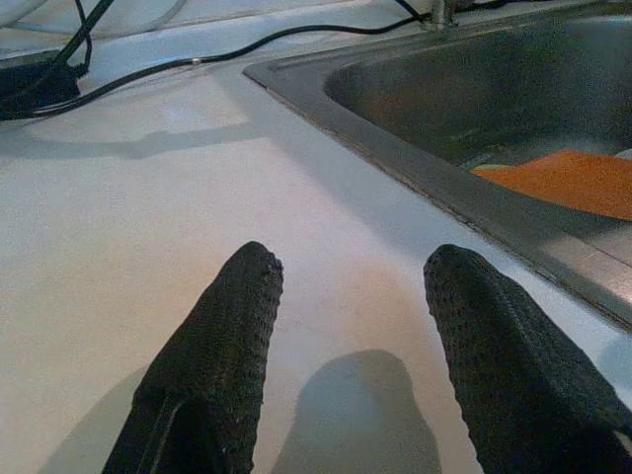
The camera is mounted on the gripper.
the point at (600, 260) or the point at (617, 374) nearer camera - the point at (617, 374)
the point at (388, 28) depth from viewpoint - 464 mm
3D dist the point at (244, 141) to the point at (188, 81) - 162 mm
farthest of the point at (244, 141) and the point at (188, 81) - the point at (188, 81)
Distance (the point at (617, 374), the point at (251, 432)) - 92 mm
